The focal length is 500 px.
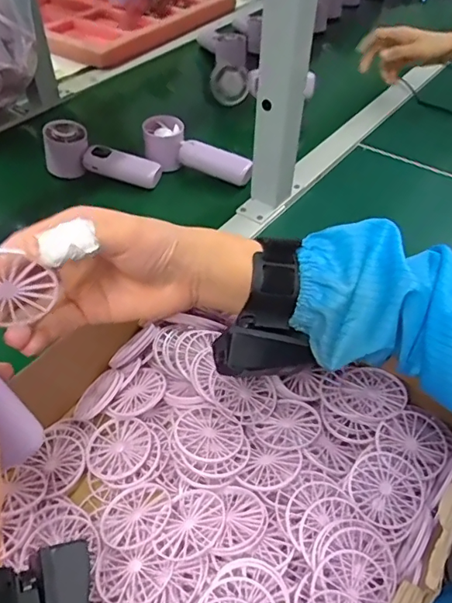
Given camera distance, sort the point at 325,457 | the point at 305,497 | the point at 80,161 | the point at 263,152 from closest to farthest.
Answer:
the point at 305,497 → the point at 325,457 → the point at 263,152 → the point at 80,161

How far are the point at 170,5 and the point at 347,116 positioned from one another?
1.613ft

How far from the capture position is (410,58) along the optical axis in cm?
78.7

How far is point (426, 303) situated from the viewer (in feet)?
0.998

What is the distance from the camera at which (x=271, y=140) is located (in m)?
0.573

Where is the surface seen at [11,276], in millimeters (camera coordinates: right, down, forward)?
(-112, -13, 259)

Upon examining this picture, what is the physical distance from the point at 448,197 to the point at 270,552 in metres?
0.549

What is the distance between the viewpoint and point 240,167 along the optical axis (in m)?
0.652

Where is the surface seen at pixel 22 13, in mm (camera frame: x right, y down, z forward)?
(-266, -375, 666)

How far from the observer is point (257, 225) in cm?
61.0

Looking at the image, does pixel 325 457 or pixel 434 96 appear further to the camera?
pixel 434 96

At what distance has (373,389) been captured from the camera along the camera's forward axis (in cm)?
38.7

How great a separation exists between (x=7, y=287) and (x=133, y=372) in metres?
0.169

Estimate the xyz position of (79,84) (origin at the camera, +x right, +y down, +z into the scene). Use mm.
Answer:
(-247, -363, 853)

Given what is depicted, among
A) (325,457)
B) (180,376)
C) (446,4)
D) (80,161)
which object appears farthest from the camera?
(446,4)

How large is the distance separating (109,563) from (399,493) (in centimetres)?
20.1

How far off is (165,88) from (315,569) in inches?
41.99

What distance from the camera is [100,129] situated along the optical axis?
128.7 cm

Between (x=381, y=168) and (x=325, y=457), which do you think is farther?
(x=381, y=168)

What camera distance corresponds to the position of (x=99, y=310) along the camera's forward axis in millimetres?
322

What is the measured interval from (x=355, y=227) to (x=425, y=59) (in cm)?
61.2

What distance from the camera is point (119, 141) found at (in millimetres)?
1313

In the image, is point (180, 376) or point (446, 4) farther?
point (446, 4)
